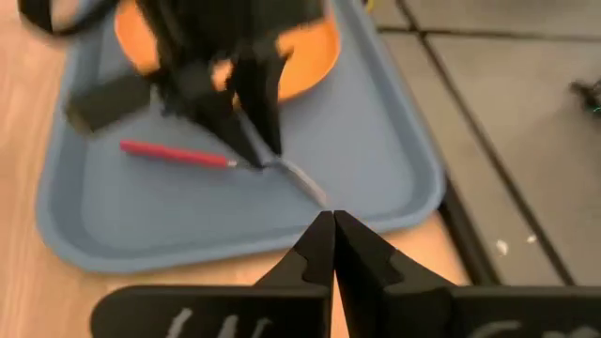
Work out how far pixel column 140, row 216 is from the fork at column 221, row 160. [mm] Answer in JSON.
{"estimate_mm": 83}
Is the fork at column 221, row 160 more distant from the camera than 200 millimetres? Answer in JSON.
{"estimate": true}
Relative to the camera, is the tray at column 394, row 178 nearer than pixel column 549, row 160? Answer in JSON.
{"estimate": true}
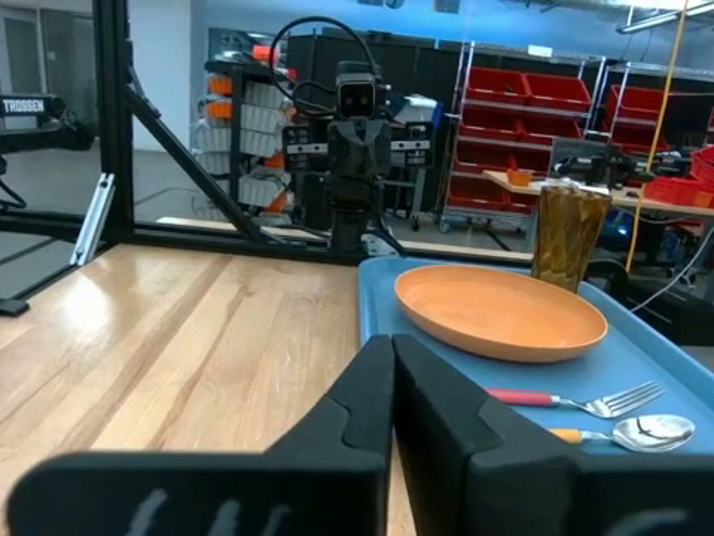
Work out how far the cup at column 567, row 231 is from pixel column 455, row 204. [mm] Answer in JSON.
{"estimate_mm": 3645}
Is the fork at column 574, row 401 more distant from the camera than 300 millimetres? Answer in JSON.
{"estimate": true}
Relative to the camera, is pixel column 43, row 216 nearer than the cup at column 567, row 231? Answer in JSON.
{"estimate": false}
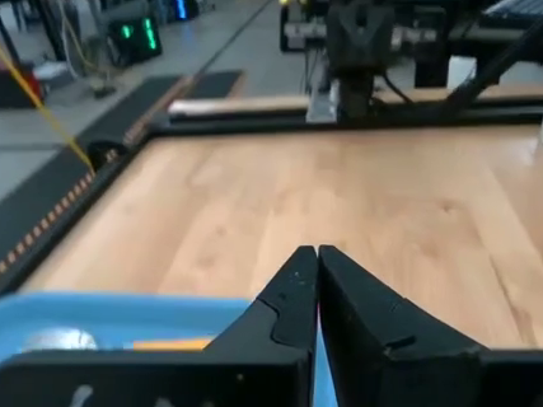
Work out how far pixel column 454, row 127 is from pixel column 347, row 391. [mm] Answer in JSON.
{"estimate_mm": 654}
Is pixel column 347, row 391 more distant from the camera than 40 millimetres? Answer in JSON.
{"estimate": true}
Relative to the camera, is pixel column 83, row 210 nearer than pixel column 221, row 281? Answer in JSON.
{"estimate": false}
